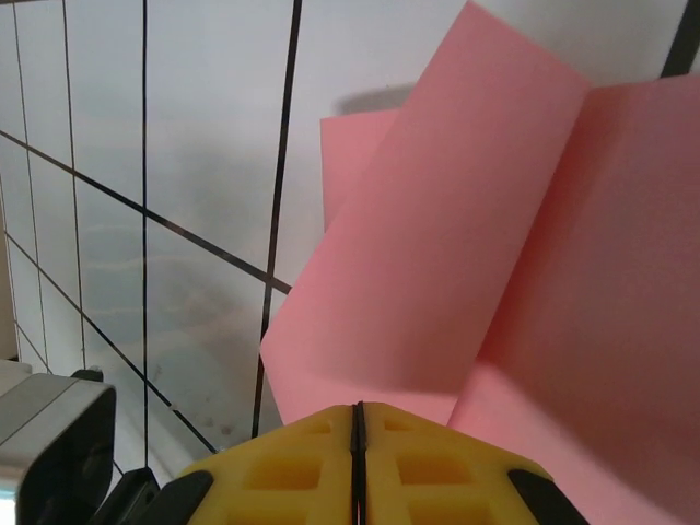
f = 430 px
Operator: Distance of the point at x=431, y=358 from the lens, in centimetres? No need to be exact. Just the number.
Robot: 9
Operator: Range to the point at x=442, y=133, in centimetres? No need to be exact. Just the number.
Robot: 8
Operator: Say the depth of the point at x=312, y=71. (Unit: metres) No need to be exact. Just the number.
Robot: 0.13
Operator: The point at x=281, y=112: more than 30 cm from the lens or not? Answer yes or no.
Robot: No.
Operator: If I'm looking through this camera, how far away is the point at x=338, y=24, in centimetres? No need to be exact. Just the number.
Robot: 12
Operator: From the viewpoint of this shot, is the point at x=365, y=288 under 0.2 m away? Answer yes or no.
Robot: Yes.
